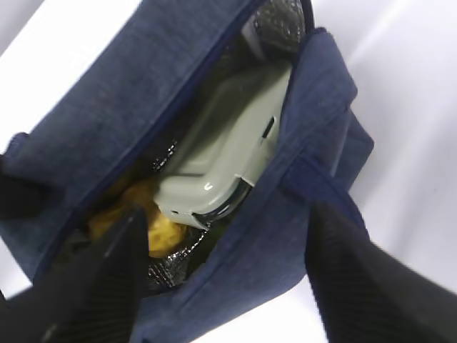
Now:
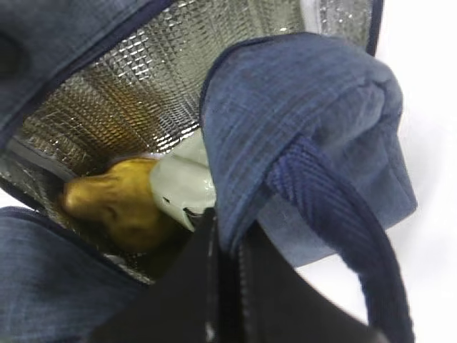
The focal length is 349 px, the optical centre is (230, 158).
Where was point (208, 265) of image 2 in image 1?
on the gripper
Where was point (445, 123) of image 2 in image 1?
out of view
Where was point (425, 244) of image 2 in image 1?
out of view
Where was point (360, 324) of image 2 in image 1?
on the gripper
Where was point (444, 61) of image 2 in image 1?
out of view
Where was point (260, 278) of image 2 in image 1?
on the gripper
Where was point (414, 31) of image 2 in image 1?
out of view
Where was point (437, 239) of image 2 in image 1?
out of view
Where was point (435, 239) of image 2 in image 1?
out of view
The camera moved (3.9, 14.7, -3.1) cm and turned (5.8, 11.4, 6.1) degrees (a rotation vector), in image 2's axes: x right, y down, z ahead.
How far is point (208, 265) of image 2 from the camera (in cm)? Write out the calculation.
In image 1: it moves with the camera, so can't triangulate
Depth ≈ 8.2 cm
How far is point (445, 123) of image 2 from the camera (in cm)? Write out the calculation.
In image 1: out of view, so can't triangulate
Depth ≈ 29.2 cm
